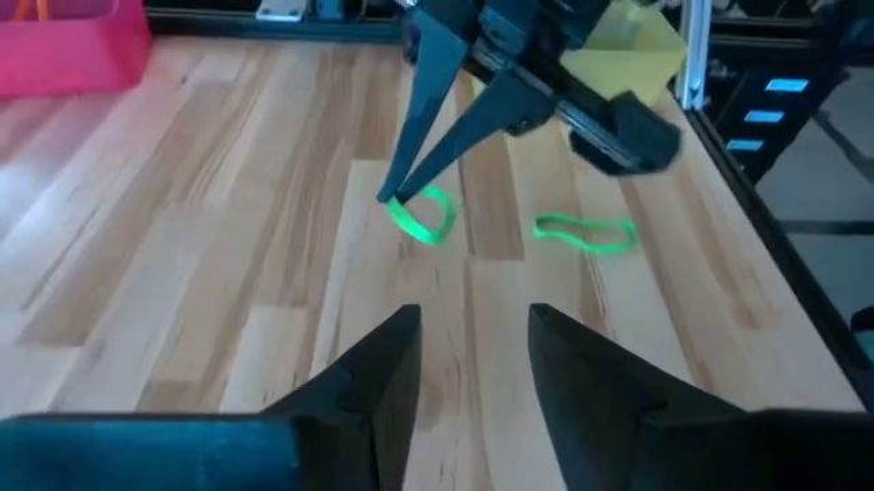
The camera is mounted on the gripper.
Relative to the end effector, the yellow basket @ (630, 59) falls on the right.
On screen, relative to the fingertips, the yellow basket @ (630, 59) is higher.
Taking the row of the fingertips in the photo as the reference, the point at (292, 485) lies below it.
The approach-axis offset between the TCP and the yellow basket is 313 mm.
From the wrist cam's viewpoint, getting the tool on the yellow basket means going up.
